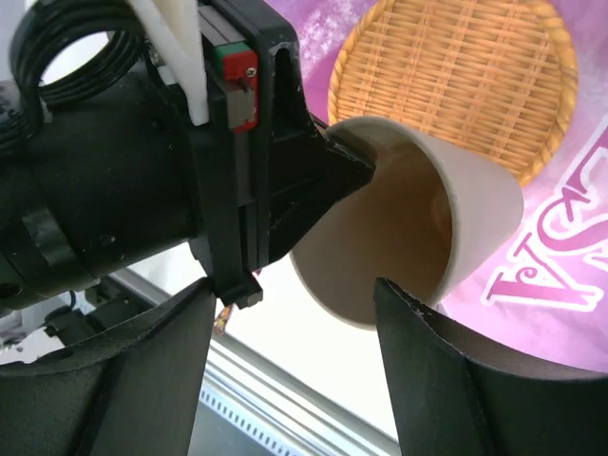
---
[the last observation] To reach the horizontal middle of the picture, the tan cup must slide left.
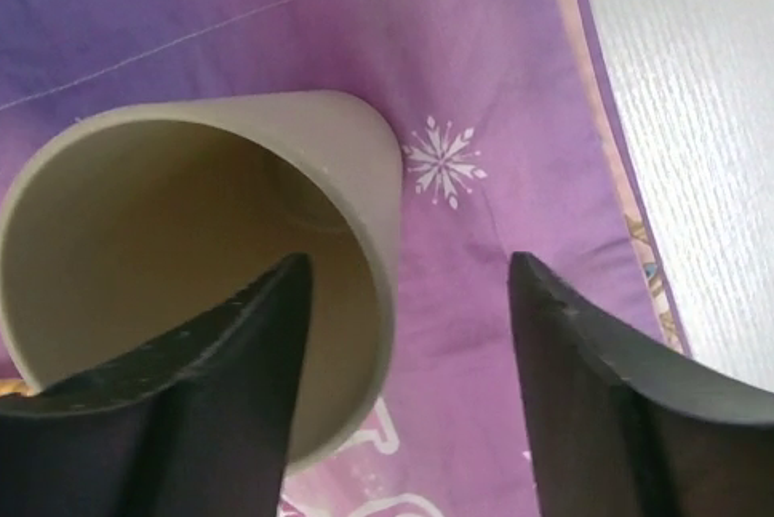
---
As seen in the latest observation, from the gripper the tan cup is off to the left.
